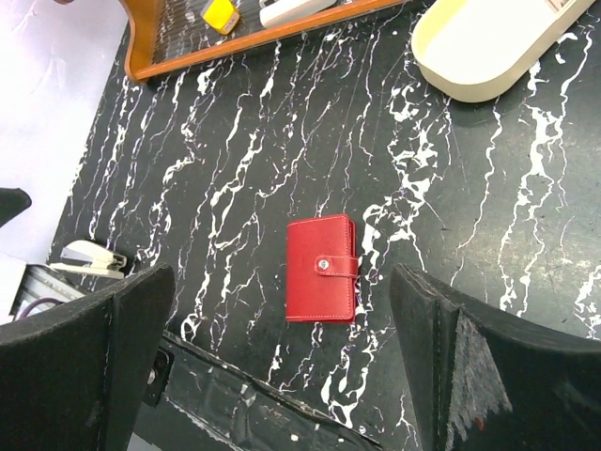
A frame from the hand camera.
Question: how wide the red cover near (x=320, y=254) is, in centimetres?
Answer: 7.5 cm

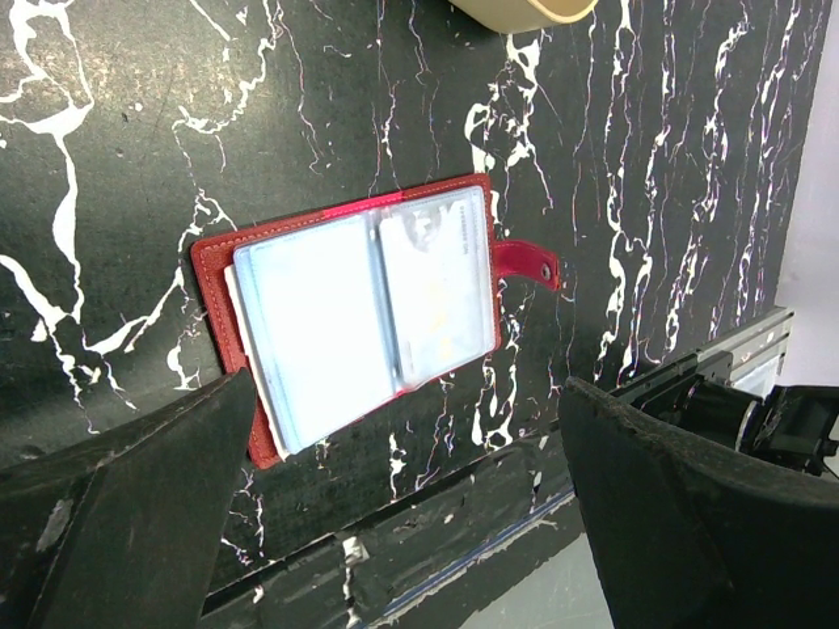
Question: how wide the card holder near (x=348, y=304) is, in centimetres?
Answer: 9.8 cm

